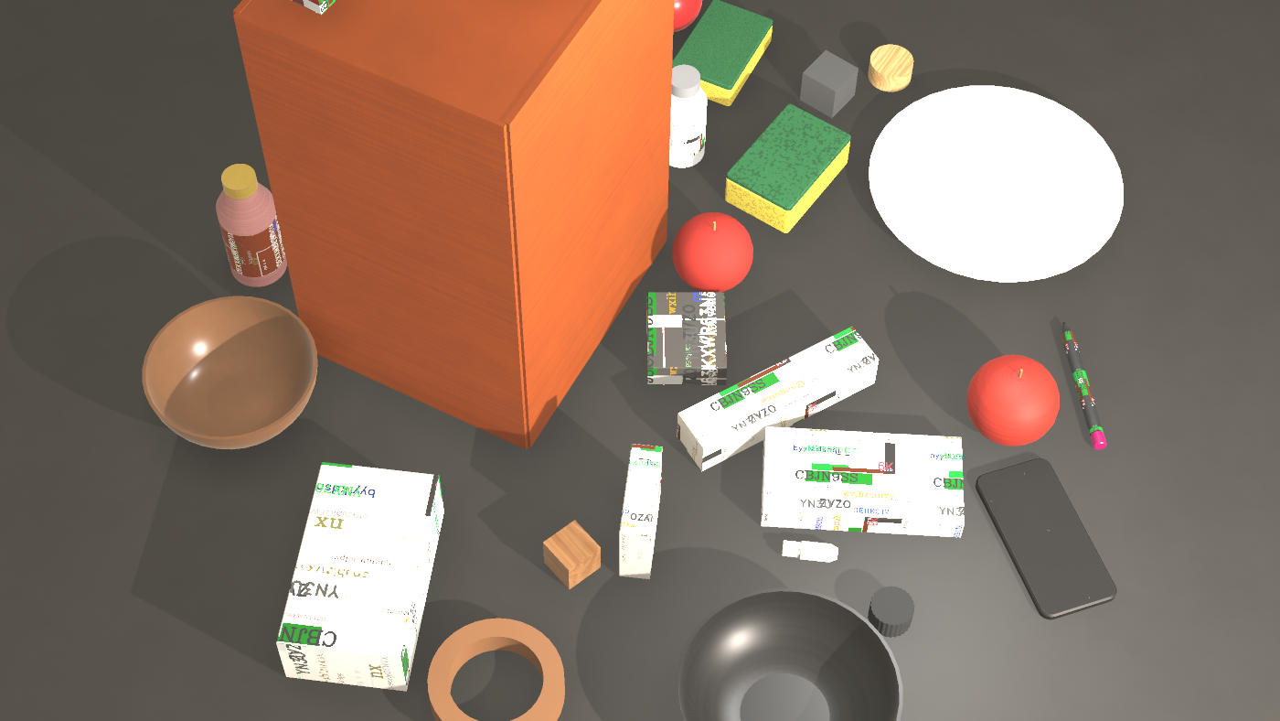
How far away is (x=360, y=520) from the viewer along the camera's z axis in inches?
66.39

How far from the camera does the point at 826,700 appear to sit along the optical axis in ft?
5.451

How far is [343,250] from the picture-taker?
5.545ft

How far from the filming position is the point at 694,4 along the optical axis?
2.044m

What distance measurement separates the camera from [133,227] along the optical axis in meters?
1.935

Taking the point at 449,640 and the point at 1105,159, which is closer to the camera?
the point at 449,640

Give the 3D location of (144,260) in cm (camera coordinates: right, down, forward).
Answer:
(-46.0, -9.3, 191.3)

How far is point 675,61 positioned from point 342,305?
0.458m

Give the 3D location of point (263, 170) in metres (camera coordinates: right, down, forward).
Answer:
(-0.360, -0.182, 1.975)

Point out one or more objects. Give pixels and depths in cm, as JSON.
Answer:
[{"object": "plate", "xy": [996, 183], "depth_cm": 196.9}, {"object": "plug", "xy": [810, 551], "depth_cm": 172.9}]

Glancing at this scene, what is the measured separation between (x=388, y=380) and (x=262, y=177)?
0.277 metres

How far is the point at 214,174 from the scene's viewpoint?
197.2 cm

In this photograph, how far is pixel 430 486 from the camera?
1.705m

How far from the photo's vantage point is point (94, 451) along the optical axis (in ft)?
5.886

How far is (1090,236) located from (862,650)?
496 mm

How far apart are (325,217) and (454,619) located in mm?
347

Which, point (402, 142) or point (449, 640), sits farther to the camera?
point (449, 640)

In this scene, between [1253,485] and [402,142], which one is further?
[1253,485]
